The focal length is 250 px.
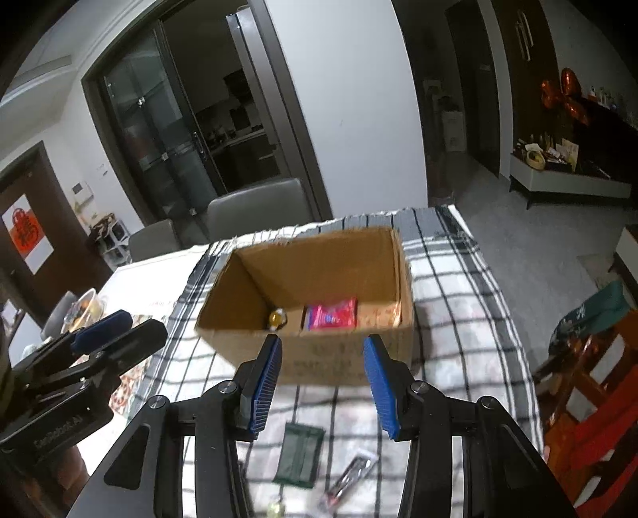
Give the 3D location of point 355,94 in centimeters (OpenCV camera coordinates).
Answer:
(16.1, -88.9, 96.7)

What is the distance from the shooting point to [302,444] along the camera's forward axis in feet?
0.835

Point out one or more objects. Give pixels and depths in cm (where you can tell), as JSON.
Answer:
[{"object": "slim dark packet", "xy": [350, 478], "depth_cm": 20.5}, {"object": "green bag", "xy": [599, 310]}, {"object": "bowl", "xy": [85, 307]}, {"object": "open cardboard box", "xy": [319, 263], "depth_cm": 34.4}, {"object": "pink packet", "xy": [330, 313], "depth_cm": 37.8}, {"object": "golden round sweet", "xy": [277, 318], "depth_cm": 40.4}]

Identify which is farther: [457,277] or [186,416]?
[457,277]

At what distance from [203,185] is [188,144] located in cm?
33.7

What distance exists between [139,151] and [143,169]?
0.163 m

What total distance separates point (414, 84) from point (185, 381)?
1.428 m

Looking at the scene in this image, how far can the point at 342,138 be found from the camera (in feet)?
3.768

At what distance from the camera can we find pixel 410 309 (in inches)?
7.85

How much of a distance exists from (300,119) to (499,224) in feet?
5.166

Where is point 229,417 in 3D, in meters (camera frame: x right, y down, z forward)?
(-0.029, 0.045, 0.064)

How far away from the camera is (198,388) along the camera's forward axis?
35.6cm

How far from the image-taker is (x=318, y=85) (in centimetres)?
95.2

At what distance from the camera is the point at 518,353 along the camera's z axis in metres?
0.254

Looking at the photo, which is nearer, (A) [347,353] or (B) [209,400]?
(B) [209,400]

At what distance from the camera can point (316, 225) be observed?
2.084 feet

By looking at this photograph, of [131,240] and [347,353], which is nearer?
[347,353]

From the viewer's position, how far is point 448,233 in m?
0.480
